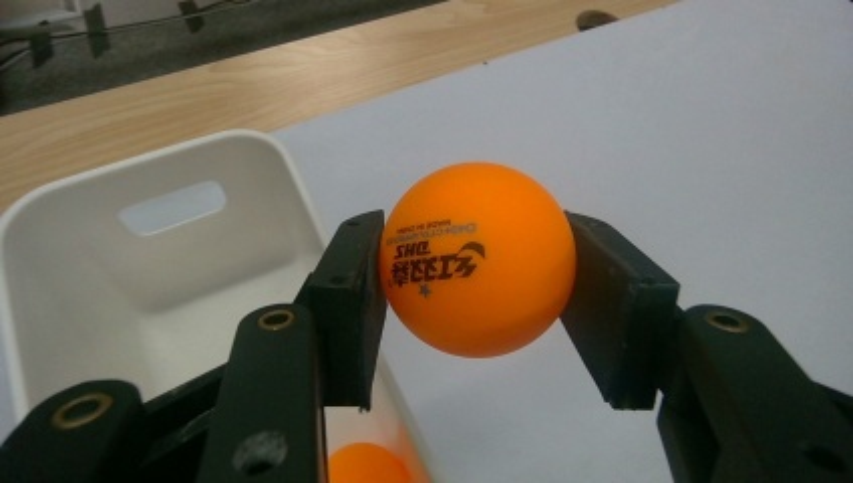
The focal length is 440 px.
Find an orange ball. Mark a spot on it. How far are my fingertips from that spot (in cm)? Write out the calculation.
Where the fingertips would meet: pixel (466, 266), depth ≈ 11.2 cm
Orange ball: pixel (477, 240), depth ≈ 8.0 cm
Forward = object depth - fingertip depth = 8.0 - 11.2 = -3.2 cm
Right of the fingertips ≈ -0.1 cm
Down from the fingertips ≈ -0.7 cm
Straight-line distance = √(forward² + right² + down²) = √((-3.2)² + (-0.1)² + (-0.7)²) = 3.3 cm
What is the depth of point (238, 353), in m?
0.064
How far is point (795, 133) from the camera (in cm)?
34.1
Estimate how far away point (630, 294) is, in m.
0.073
